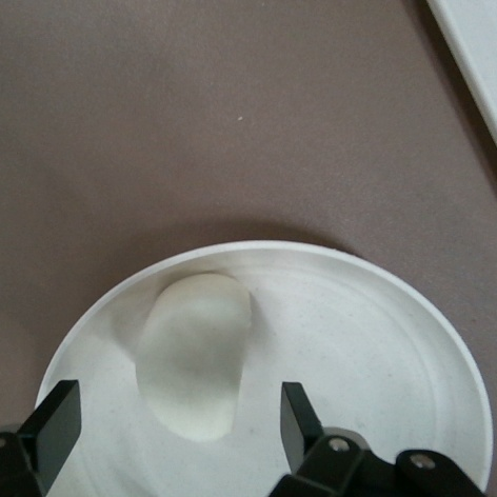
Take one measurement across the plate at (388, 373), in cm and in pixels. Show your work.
True span: about 17.6 cm
Opposite edges: (40, 388), (471, 357)
Apparent span = sqrt((471 - 40)^2 + (388 - 357)^2) = 432 px
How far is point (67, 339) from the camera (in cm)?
16.1
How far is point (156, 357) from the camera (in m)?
0.150
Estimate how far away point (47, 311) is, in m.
0.188
